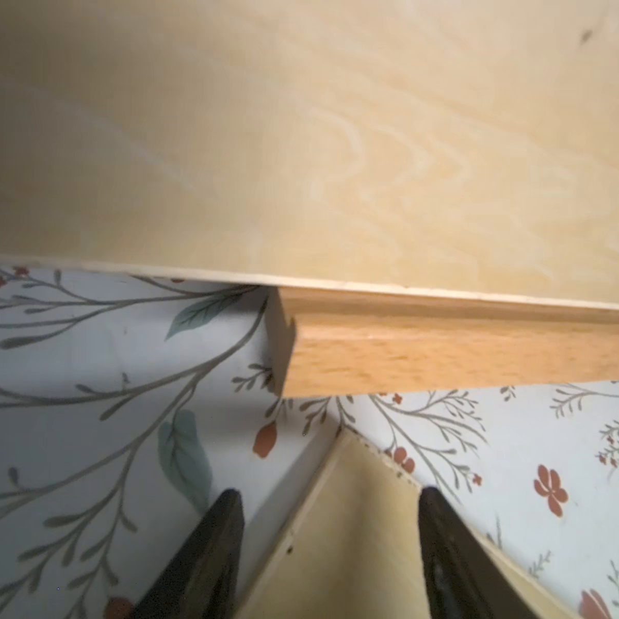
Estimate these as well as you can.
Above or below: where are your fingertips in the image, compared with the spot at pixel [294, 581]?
Above.
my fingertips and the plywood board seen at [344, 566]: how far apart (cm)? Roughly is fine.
About 2 cm.
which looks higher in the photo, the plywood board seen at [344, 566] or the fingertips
The fingertips.
